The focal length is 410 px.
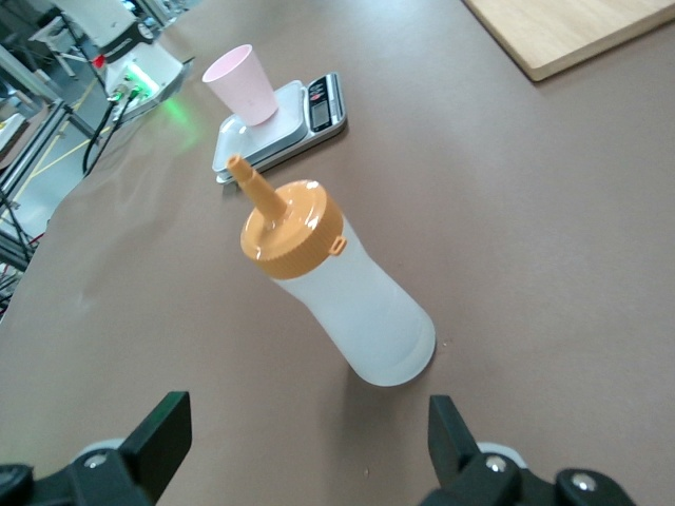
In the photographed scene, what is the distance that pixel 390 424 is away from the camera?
285 millimetres

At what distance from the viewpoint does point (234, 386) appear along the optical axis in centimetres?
37.1

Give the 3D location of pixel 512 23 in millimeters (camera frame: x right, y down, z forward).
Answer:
(200, -269, 471)

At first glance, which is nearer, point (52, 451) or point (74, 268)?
point (52, 451)

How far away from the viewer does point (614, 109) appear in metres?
0.352

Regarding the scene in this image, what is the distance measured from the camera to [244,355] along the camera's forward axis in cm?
38.7

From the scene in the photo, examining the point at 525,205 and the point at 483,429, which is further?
the point at 525,205

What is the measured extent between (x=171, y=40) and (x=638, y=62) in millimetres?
1423

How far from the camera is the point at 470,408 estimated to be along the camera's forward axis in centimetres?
26.6

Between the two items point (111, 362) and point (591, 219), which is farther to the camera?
point (111, 362)

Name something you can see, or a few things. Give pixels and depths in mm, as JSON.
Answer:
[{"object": "scale", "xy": [307, 120], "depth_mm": 547}, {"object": "pink cup", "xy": [240, 85], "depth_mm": 520}, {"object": "worktop", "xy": [548, 211], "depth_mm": 324}, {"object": "sauce bottle", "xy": [340, 283], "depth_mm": 215}]

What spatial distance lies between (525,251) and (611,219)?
62 millimetres

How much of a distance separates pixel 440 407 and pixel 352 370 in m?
0.195

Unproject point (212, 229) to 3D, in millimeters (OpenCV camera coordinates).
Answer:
(-170, -34, 545)

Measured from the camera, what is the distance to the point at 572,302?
0.904ft

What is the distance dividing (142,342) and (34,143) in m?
1.612

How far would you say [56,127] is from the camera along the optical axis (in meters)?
1.749

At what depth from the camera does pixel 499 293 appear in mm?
304
